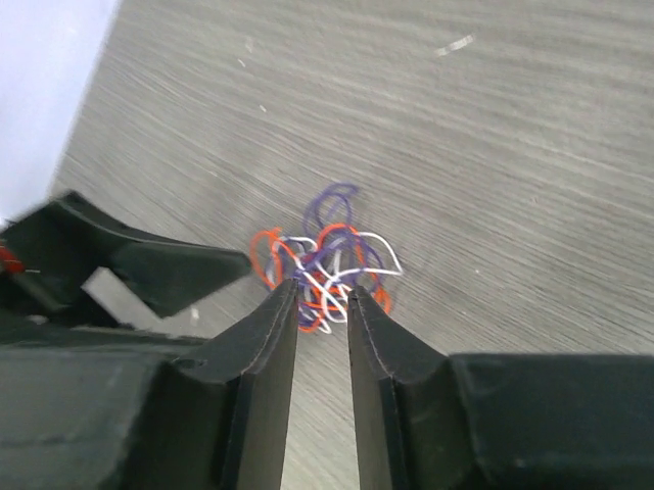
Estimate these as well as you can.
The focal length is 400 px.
Prompt: Depth to the surface at (x=567, y=145), please.
[a] 113 millimetres [b] 217 millimetres
Response: [b]

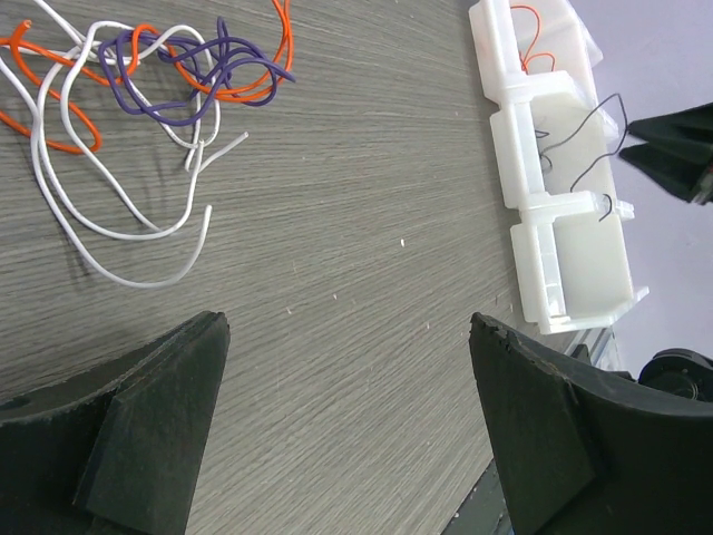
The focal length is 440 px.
Prompt: Depth to the surface at (x=650, y=235), please.
[a] 352 millimetres [b] 682 millimetres
Response: [b]

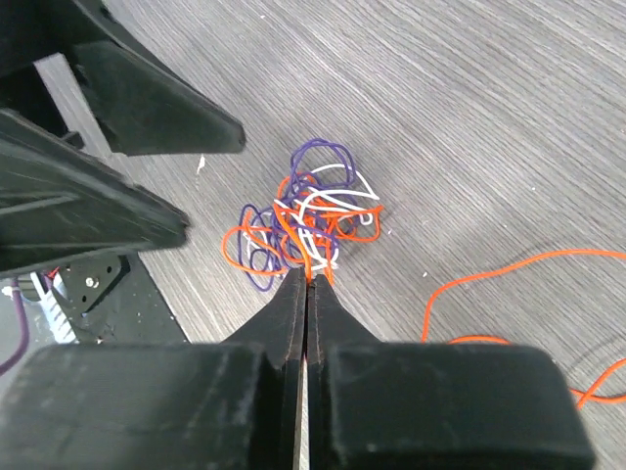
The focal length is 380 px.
Prompt: Depth to the surface at (x=179, y=340), please.
[a] 510 millimetres [b] 302 millimetres
Response: [b]

